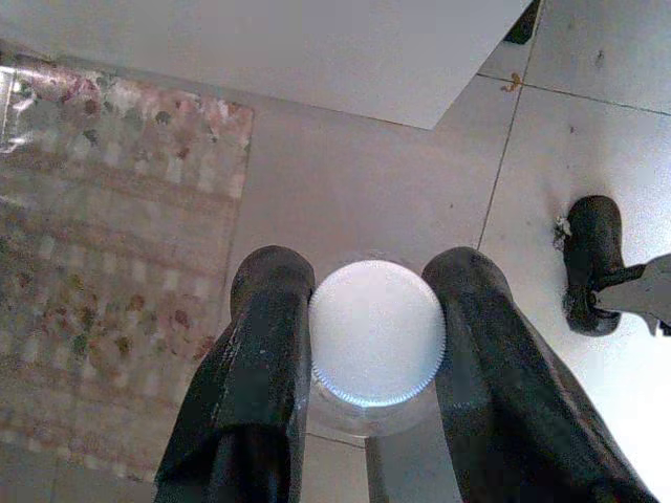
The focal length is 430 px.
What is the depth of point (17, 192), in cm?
67.3
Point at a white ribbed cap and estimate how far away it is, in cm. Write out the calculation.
Location: (375, 314)
Edges: (371, 260), (383, 405)
Size in the image = sqrt((383 - 371)^2 + (405 - 260)^2) = 145 px
Physical size: about 2.8 cm
Depth = focal length * physical size / size in the image = 430 * 2.8 / 145 = 8.3 cm
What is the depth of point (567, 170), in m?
0.616
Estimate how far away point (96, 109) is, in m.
0.654
